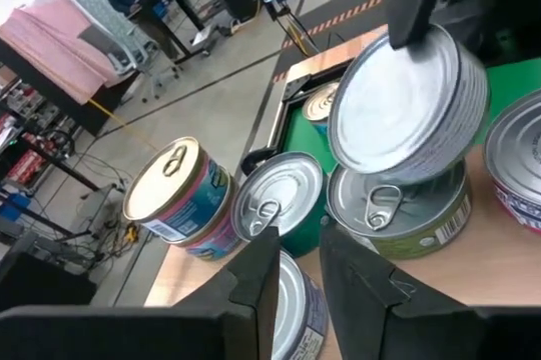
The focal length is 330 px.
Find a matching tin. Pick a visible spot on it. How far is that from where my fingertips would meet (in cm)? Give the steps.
Where the fingertips would meet: at (300, 239), depth ~ 11.0 cm
Matching tin: at (400, 209), depth ~ 18.7 cm
Ahead = object depth - fingertip depth = 18.7 - 11.0 = 7.7 cm
Right of the fingertips ~ 6.5 cm
Down from the fingertips ~ -0.4 cm
Total distance = sqrt(ahead**2 + right**2 + down**2) = sqrt(7.7**2 + 6.5**2 + (-0.4)**2) = 10.1 cm
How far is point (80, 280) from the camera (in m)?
2.23
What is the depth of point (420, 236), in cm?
18.0
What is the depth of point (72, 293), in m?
2.17
